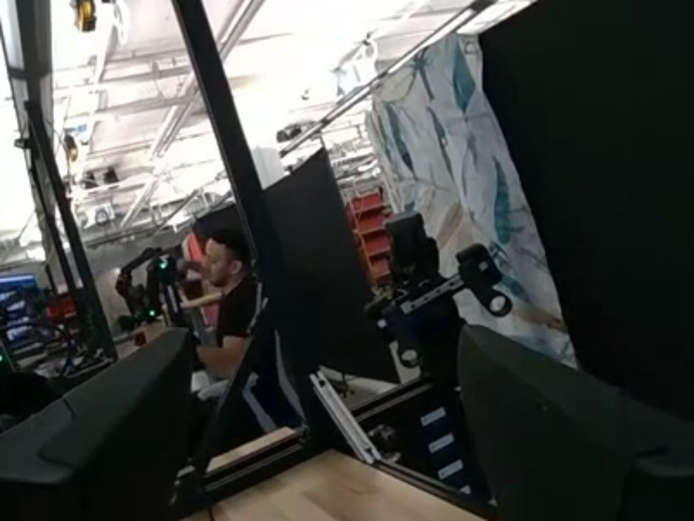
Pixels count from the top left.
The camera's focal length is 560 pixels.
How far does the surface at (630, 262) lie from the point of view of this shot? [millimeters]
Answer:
2234 millimeters.
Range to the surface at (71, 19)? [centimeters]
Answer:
303.1 centimeters.
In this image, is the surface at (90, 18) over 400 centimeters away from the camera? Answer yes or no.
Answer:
No.
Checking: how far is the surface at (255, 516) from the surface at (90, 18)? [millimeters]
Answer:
3014 millimeters.
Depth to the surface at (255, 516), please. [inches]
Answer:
26.6 inches.
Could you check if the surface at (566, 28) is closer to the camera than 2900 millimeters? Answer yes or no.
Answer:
Yes.
